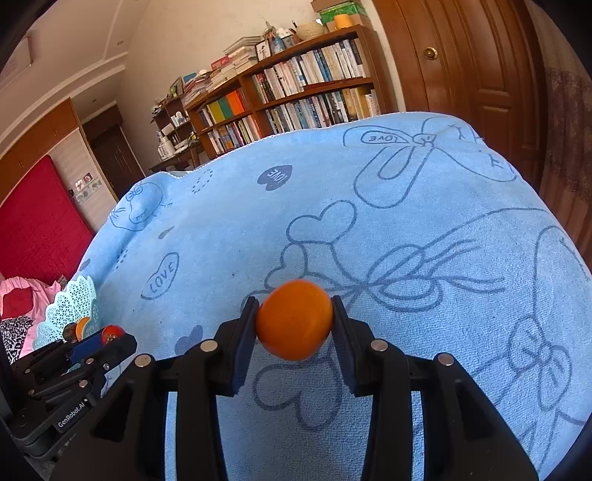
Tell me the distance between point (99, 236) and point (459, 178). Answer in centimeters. 63cm
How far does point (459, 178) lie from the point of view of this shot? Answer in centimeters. 21cm
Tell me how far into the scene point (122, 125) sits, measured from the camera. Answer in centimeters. 369cm
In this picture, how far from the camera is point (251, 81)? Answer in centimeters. 116cm
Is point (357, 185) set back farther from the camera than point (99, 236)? no
